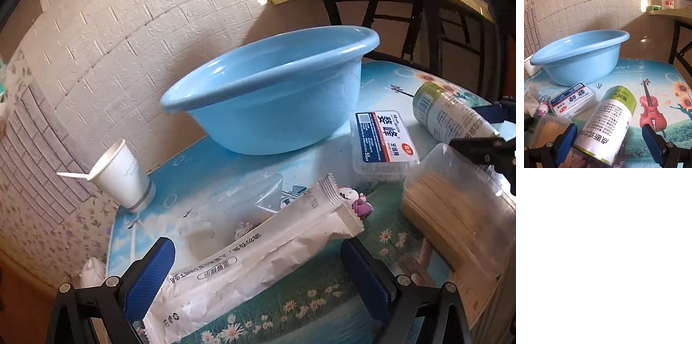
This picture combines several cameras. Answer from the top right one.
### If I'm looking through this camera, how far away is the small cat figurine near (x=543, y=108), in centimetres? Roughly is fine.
I'd say 15 cm.

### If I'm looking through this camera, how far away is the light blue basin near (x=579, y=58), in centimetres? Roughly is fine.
I'd say 14 cm.

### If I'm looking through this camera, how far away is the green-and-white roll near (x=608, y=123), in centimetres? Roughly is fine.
I'd say 9 cm.

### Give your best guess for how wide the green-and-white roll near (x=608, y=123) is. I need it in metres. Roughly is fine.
The green-and-white roll near (x=608, y=123): about 0.04 m.

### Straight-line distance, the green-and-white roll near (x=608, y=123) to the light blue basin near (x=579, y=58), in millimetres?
Around 111 mm.

